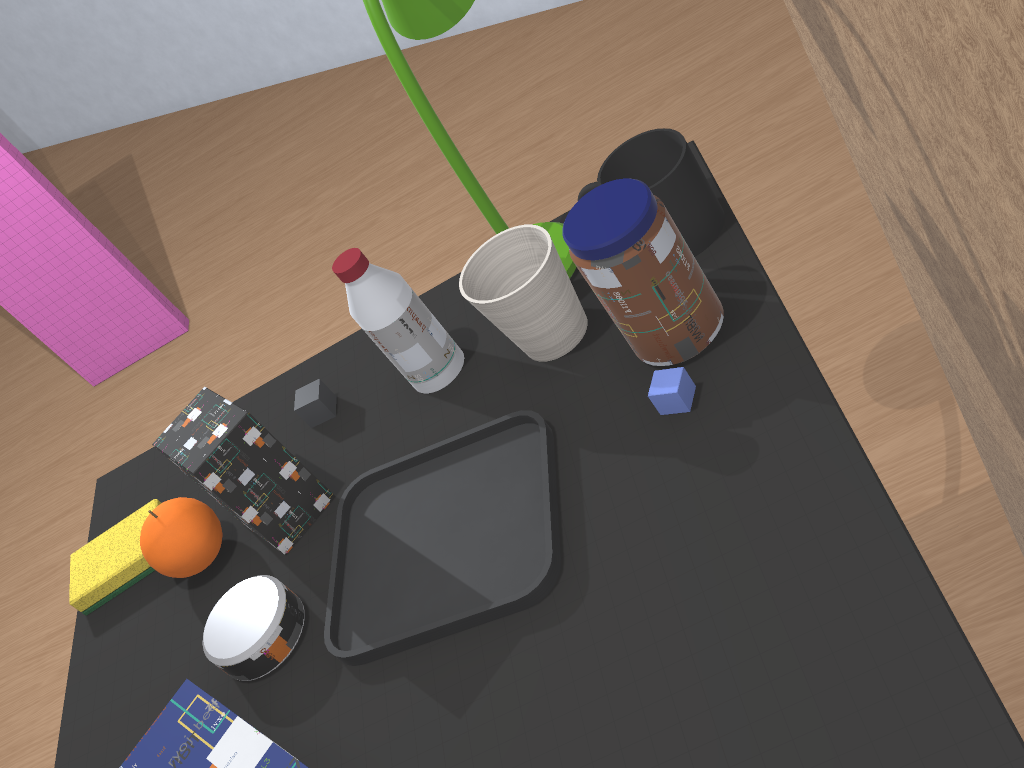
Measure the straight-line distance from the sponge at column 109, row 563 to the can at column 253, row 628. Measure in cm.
25.8
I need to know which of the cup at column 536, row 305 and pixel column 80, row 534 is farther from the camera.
pixel column 80, row 534
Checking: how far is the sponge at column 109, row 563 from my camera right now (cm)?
118.0
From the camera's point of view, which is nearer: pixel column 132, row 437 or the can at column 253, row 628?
can at column 253, row 628
